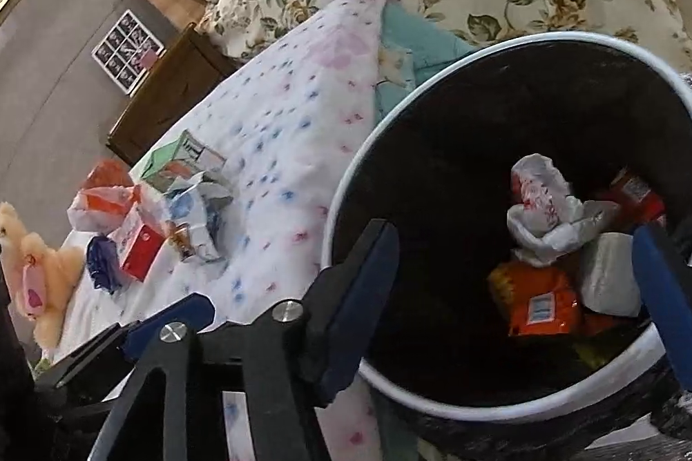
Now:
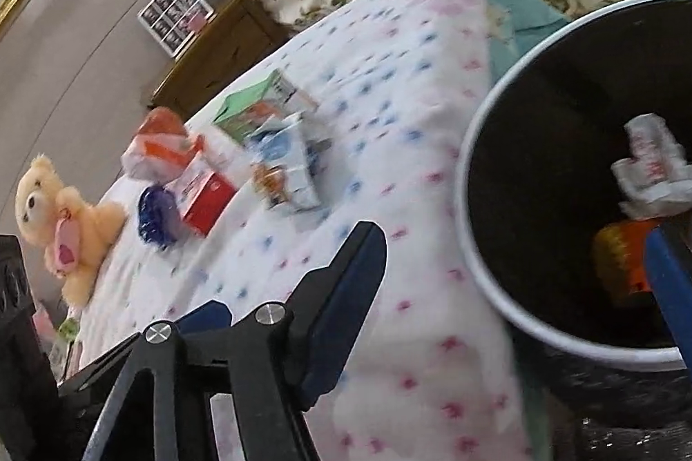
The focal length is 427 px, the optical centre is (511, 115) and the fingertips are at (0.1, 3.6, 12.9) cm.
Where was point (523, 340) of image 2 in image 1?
[384, 400]
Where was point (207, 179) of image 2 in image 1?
[139, 230]
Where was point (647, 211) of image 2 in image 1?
[546, 252]
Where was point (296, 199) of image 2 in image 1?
[201, 252]
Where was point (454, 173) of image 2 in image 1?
[323, 230]
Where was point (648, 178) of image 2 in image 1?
[545, 220]
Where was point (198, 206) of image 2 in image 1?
[134, 255]
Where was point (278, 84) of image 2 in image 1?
[188, 143]
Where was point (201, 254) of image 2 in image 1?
[139, 298]
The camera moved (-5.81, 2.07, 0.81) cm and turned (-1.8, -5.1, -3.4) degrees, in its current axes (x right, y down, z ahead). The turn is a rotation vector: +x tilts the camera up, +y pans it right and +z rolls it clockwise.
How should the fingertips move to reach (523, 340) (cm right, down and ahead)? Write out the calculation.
Same point in image 1: (384, 400)
Lens distortion: too large to triangulate
Depth by eye ≈ 16.4 cm
Right of the camera ≈ 0.5 cm
Down from the camera ≈ 9.6 cm
From the fingertips = (right, down, depth) − fingertips = (0.5, 9.6, 16.4) − (0.1, 3.6, 12.9) = (0.4, 6.0, 3.5) cm
Is that point where the fingertips would close? no
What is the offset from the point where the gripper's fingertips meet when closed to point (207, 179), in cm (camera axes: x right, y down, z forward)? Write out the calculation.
Same point in image 1: (139, 230)
Lens distortion: too large to triangulate
Depth by eye ≈ 26.1 cm
Right of the camera ≈ -23.1 cm
Down from the camera ≈ 4.9 cm
From the fingertips = (right, down, depth) − fingertips = (-23.1, 4.9, 26.1) − (0.1, 3.6, 12.9) = (-23.2, 1.3, 13.2) cm
Is that point where the fingertips would close? no
